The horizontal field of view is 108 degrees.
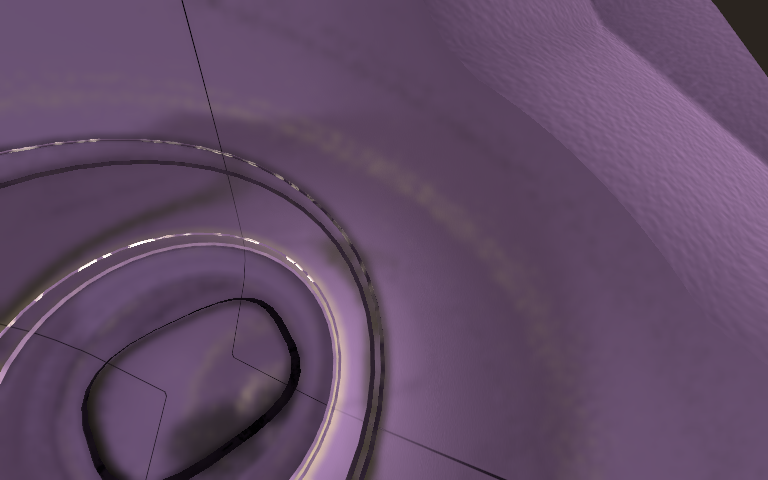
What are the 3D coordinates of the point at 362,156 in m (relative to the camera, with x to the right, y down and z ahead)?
(-0.009, -0.035, 0.116)

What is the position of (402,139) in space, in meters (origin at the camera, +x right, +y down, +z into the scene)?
(0.006, -0.034, 0.094)

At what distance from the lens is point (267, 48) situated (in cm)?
10.7

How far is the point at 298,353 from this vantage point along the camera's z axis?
0.255 meters

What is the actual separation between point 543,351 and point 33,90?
0.207 meters

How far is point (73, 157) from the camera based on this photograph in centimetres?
14.7

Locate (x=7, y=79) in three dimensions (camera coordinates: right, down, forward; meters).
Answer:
(-0.150, -0.064, 0.111)

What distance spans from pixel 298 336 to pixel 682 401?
0.266 meters

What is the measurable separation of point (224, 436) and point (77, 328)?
137mm

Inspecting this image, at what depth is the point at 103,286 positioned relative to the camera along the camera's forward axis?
0.220m

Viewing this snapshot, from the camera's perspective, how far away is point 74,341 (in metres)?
0.208

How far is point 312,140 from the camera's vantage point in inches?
5.23

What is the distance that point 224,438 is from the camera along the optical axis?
0.214m

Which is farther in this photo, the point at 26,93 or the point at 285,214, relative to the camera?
the point at 285,214

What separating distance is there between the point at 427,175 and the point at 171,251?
251mm

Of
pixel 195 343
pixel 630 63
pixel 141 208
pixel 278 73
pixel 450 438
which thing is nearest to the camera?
pixel 630 63

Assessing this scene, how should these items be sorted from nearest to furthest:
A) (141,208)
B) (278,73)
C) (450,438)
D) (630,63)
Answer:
1. (630,63)
2. (450,438)
3. (278,73)
4. (141,208)

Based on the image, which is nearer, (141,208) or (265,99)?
(265,99)

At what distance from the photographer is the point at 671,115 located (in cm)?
2.4

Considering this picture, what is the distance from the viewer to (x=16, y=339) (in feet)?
0.597

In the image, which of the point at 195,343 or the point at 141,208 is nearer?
the point at 141,208

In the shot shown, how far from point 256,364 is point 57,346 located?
0.135 metres

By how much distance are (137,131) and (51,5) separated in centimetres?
5.7
